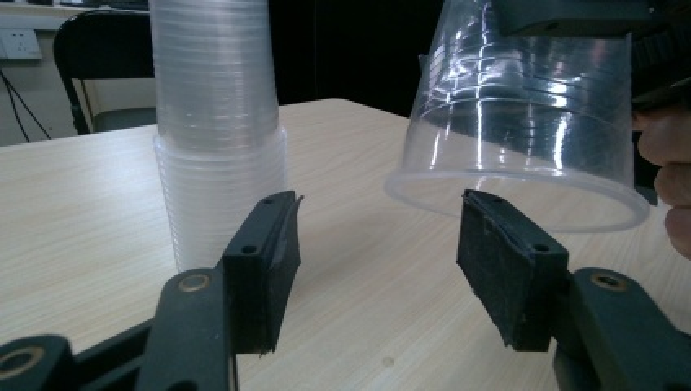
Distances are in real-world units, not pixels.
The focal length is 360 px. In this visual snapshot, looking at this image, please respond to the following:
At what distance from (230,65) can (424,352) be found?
17.5 centimetres

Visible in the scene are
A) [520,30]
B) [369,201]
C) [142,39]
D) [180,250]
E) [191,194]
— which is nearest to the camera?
[520,30]

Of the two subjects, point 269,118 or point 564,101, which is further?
point 269,118

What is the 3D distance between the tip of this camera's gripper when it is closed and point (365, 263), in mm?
146

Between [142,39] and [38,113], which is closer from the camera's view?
[142,39]

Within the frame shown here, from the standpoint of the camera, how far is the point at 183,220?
19.2cm

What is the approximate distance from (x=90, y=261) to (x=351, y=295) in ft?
0.57

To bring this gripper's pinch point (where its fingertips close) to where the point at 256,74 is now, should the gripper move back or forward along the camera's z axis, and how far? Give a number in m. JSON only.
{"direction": "forward", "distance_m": 0.058}

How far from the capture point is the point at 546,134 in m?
0.09

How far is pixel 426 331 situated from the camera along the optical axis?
20.3 cm

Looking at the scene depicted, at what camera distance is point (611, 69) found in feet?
0.32

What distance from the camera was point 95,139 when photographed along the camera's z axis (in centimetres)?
42.2

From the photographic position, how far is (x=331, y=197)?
0.34m

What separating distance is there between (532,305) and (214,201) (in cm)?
15.4

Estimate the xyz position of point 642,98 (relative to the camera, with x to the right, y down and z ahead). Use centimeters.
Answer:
(12.4, -4.1, 14.6)

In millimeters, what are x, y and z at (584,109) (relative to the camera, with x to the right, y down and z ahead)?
(64, -23, 94)

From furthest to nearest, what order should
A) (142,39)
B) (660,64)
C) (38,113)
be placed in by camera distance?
(38,113), (142,39), (660,64)

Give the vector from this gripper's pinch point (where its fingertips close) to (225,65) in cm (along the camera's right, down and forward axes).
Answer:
(-6.4, -6.7, 4.7)

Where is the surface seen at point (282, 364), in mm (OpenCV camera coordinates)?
(-32, 85, 178)

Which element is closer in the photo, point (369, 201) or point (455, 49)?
point (455, 49)

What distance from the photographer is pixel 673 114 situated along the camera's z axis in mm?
146

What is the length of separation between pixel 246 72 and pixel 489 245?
0.14 metres

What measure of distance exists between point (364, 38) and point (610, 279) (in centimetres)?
118.0

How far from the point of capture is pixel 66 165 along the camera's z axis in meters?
0.35

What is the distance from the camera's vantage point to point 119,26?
889 millimetres

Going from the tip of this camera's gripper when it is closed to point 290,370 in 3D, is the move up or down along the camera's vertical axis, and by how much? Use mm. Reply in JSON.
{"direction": "down", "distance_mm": 80}

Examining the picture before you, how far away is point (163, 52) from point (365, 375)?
180 mm
